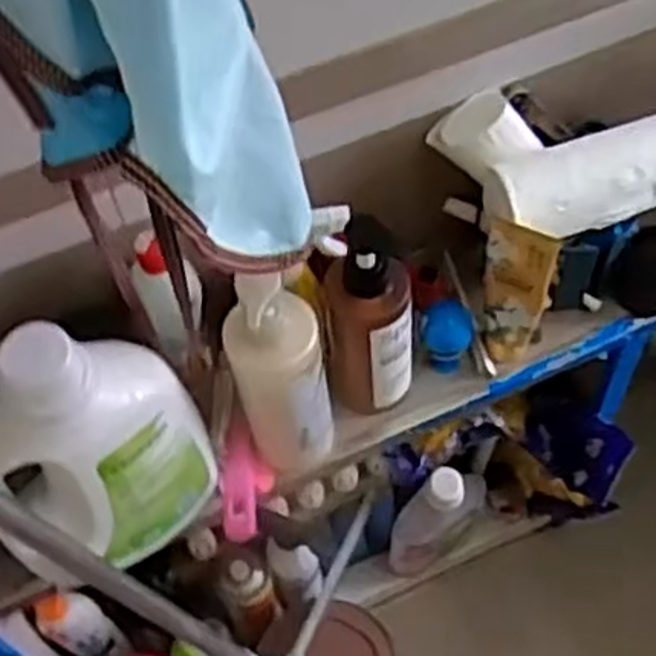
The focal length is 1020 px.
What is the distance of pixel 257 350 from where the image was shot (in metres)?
0.728

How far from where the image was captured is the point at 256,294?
69.0cm

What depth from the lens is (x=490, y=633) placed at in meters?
1.583

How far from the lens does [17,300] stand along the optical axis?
81.7cm

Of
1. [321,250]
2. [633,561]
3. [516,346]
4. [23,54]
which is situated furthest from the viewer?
[633,561]

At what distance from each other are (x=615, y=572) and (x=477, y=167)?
3.148 feet

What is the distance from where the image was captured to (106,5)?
33.8 cm

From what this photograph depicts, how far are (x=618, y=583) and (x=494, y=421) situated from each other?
0.560m

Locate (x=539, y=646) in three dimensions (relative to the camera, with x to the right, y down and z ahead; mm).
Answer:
(329, 496, 1592)

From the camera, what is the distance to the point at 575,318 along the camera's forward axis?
933mm

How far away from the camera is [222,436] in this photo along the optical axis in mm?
876

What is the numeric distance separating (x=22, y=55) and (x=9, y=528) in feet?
1.484

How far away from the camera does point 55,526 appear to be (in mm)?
756

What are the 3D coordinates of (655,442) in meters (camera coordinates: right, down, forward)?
(0.486, 0.170, 1.503)

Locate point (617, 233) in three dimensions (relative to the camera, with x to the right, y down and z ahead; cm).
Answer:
(25.0, -8.2, 87.6)

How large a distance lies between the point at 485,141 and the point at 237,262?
438mm

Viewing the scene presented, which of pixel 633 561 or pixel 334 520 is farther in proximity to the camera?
pixel 633 561

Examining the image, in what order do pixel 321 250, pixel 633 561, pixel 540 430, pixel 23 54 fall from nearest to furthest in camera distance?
1. pixel 23 54
2. pixel 321 250
3. pixel 540 430
4. pixel 633 561

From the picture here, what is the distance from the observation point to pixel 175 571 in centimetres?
116.4

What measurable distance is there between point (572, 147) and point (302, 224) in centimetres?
41.5

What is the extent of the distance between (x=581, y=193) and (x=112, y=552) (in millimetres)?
459

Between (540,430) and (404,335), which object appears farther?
(540,430)
